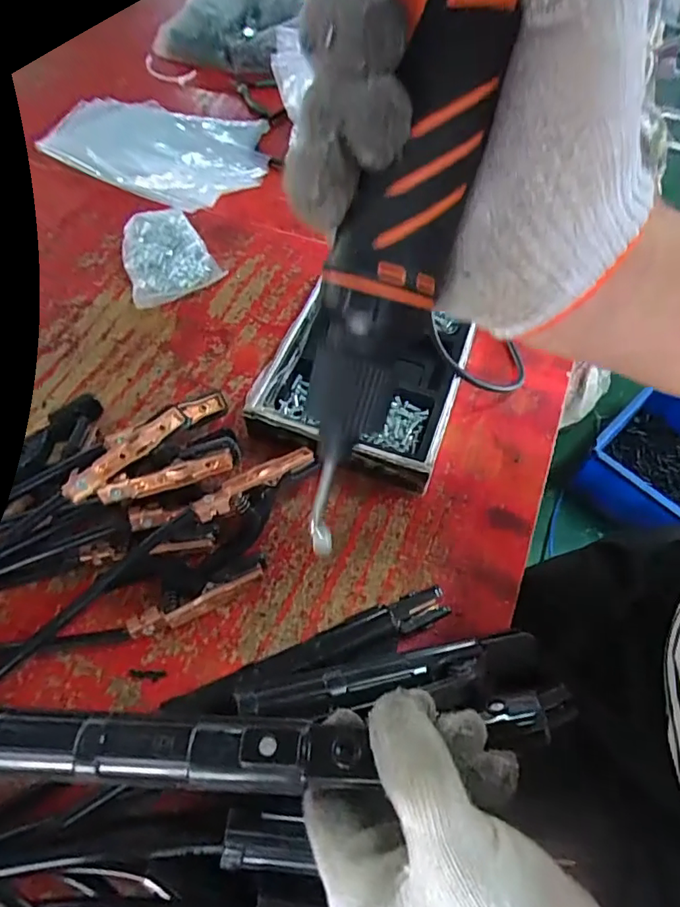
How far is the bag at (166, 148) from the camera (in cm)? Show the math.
Opposite edges: (39, 139), (265, 176)
Physical size ~ 28.9 cm
Size in the image = sqrt((265 - 39)**2 + (176 - 139)**2) = 229 px
Focal length ~ 530 px
Distance from the camera = focal length * physical size / size in the image = 530 * 28.9 / 229 = 66.9 cm
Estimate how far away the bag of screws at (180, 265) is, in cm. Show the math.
Opposite edges: (132, 301), (226, 271)
Physical size ~ 10.5 cm
Size in the image = sqrt((226 - 132)**2 + (301 - 271)**2) = 99 px
Distance from the camera = focal length * physical size / size in the image = 530 * 10.5 / 99 = 56.2 cm
